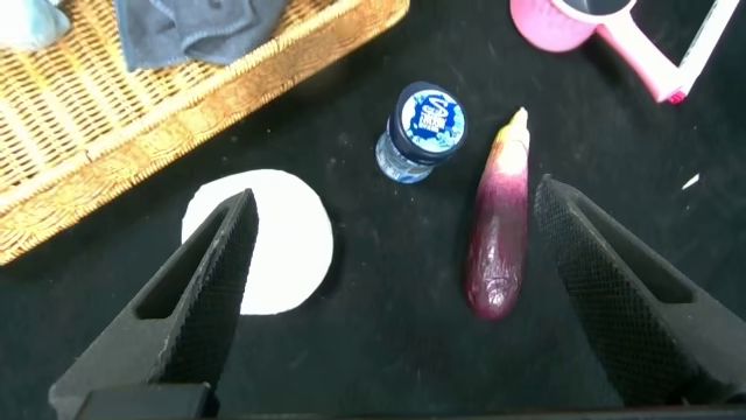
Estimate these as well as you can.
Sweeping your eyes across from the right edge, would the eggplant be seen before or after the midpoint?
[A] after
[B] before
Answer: [B] before
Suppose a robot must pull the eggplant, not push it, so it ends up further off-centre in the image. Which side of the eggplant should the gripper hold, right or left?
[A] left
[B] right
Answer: [B] right
